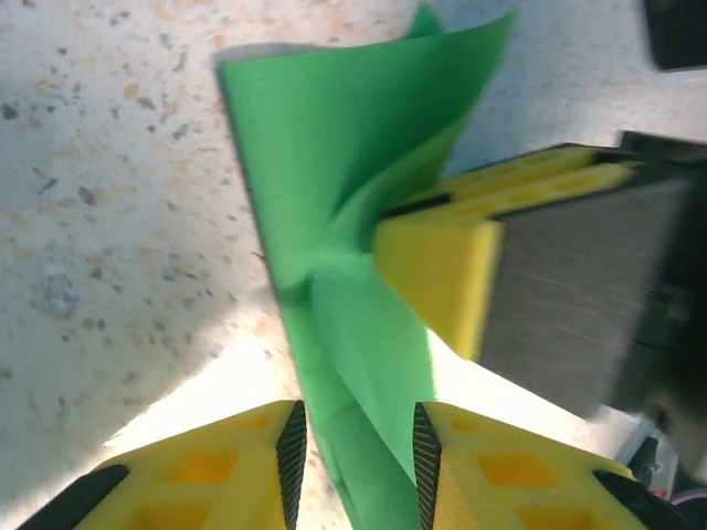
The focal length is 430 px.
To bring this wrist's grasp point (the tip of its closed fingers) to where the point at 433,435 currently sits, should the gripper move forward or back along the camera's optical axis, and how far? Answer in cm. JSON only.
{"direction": "back", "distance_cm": 2.0}

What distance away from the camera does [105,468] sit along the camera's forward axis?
6.2 cm

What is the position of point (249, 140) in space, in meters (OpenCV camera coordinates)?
(-0.024, -0.028, 0.097)

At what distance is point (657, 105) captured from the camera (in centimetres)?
28.6

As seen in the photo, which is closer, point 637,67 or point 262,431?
point 262,431

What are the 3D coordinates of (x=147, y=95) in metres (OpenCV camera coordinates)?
(-0.040, -0.033, 0.083)

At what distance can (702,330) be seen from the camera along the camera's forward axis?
0.10 meters

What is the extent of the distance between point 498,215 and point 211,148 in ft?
0.21

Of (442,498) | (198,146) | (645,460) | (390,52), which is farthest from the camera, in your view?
(645,460)

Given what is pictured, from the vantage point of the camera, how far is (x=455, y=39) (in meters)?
0.13

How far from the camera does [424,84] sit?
12.9 centimetres

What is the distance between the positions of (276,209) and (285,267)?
15mm

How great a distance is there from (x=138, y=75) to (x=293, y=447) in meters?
0.08

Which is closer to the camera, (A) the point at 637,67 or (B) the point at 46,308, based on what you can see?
(B) the point at 46,308

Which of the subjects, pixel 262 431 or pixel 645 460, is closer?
pixel 262 431

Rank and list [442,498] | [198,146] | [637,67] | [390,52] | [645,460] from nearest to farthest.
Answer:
1. [442,498]
2. [198,146]
3. [390,52]
4. [637,67]
5. [645,460]

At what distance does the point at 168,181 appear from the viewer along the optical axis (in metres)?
0.09

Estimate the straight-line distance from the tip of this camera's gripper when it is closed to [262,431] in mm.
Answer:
26

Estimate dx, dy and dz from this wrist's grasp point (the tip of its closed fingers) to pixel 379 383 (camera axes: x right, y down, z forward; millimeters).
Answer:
(7, 3, 40)

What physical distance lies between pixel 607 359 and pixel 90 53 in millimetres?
121

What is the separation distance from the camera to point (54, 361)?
82mm

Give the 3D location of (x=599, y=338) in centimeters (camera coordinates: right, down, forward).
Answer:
(5.5, 1.6, 9.5)

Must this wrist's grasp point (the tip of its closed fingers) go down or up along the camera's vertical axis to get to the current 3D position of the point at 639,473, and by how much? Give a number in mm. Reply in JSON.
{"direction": "down", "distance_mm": 190}

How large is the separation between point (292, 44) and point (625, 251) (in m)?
0.09

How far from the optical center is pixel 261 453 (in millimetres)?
67

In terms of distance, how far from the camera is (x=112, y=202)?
0.272ft

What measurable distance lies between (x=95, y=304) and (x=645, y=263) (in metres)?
0.11
